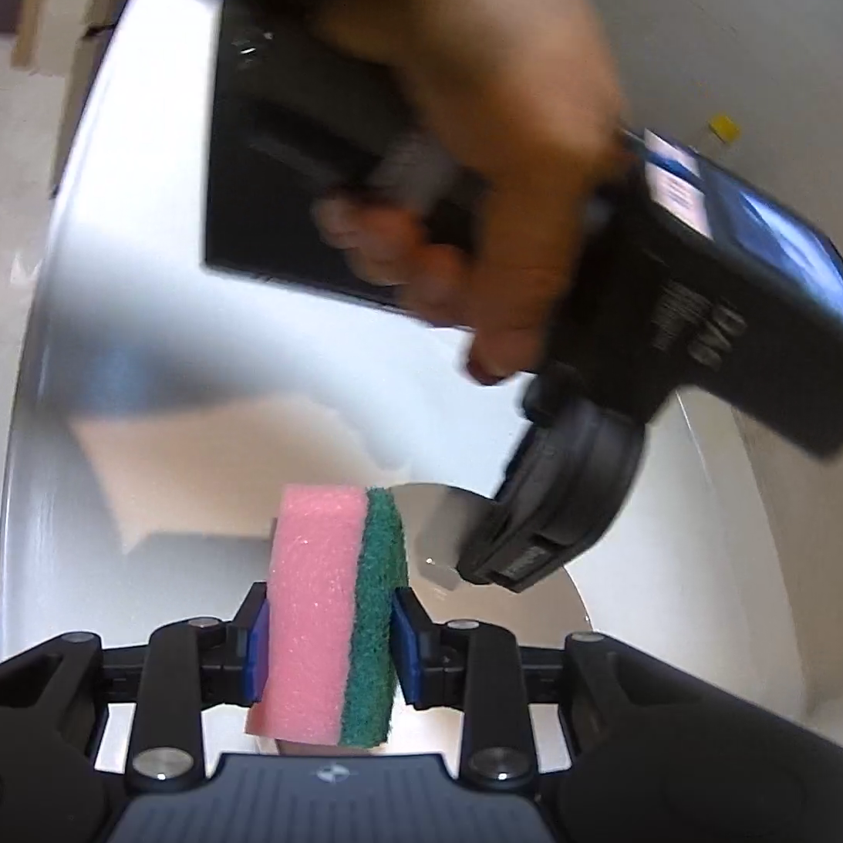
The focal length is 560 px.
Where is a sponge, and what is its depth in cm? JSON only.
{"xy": [338, 552], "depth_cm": 12.7}
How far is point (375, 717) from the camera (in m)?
0.12
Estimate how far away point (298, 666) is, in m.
0.12
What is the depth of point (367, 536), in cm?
12.8
